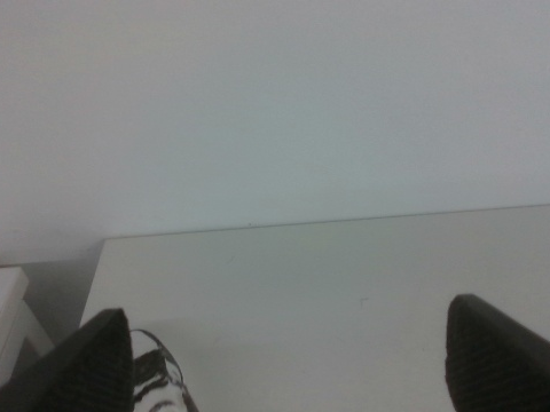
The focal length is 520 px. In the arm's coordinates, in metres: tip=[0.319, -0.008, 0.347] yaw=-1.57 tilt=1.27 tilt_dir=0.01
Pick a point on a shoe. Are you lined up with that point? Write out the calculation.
Shoe: at (160, 382)
Going straight down, the gripper lands: below the image
Error right in the image ≈ -0.108 m
Error up in the image ≈ 0.149 m
Image right, in the arm's axes = (cos(yaw), sin(yaw)) = (cos(-1.57), sin(-1.57)) = (0.001, -1.000)
Image up, in the arm's axes = (-sin(yaw), cos(yaw)) = (1.000, 0.001)
Move = error right × image right + error up × image up = -0.108 × (0.001, -1.000) + 0.149 × (1.000, 0.001) = (0.149, 0.108) m
Target = tip + move = (0.319, -0.008) + (0.149, 0.108) = (0.468, 0.100) m
Length of the move = √(0.149² + 0.108²) = 0.184 m
Lined up (within 0.02 m)? 0.184 ≥ 0.02, so no
